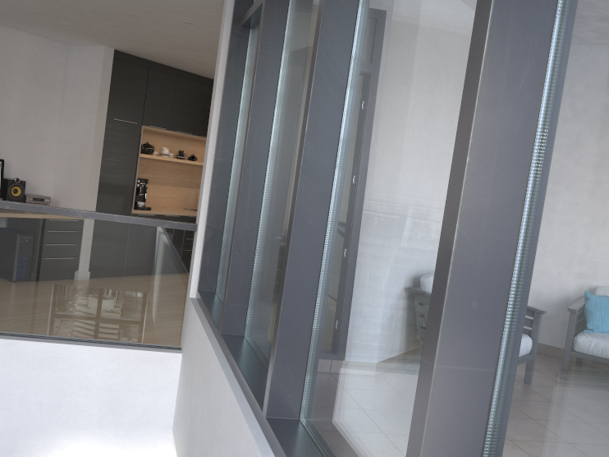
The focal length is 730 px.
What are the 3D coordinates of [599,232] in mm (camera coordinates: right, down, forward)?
(448, 6, 1127)

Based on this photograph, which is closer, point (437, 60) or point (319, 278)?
point (437, 60)

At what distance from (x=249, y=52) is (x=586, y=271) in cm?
392

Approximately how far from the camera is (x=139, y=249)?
4974 millimetres

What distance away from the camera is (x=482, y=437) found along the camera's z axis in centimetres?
136

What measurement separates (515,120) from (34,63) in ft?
25.6

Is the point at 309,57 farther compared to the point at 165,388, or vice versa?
the point at 165,388

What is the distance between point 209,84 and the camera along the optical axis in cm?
994

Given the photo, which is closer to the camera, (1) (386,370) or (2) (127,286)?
(1) (386,370)

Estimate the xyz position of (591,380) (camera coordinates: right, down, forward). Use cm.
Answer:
(43, 23, 110)

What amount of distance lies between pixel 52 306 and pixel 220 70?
196cm

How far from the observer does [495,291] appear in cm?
134

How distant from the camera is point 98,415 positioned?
4.91 metres

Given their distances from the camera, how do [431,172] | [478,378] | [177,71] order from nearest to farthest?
[478,378]
[431,172]
[177,71]

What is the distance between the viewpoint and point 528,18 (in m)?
1.30

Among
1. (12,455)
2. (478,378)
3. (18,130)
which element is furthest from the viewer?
(18,130)

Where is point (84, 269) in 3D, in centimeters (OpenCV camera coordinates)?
(-150, 28, 490)

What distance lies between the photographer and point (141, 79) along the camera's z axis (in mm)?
8757

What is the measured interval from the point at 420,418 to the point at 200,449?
8.34 ft

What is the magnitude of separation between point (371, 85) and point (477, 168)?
3.33ft

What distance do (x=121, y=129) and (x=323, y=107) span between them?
6.54 meters

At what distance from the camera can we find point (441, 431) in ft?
4.41

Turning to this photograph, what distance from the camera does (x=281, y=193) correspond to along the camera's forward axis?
10.9ft
